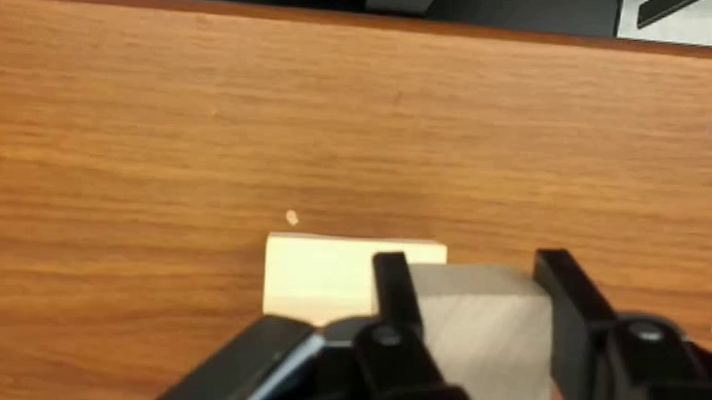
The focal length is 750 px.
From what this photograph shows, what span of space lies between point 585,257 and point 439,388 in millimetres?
202

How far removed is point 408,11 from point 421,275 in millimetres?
816

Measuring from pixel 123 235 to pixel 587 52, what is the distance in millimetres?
189

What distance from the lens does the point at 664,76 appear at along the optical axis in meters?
0.292

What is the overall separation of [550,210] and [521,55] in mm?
60

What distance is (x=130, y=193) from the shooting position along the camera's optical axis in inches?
11.07

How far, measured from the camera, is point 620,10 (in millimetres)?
1012

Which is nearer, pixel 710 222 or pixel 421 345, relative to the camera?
pixel 421 345

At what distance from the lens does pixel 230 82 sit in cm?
28.3

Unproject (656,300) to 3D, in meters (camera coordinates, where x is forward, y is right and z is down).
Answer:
(0.292, 0.117, 0.039)

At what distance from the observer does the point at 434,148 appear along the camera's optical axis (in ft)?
0.942

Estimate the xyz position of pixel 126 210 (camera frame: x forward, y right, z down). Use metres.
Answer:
(0.281, -0.086, 0.004)

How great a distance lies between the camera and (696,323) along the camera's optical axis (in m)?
0.293

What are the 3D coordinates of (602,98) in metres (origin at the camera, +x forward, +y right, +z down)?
(0.290, 0.095, -0.039)

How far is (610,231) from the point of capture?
11.45 inches

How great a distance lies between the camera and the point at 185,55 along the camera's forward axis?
0.282 m

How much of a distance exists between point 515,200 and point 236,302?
113mm

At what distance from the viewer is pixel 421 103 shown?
0.941 feet

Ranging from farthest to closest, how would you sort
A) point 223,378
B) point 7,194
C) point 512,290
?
point 7,194, point 512,290, point 223,378

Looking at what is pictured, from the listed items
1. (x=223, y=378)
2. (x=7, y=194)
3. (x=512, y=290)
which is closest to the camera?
(x=223, y=378)

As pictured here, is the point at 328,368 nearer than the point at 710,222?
Yes

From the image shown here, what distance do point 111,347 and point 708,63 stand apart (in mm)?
253
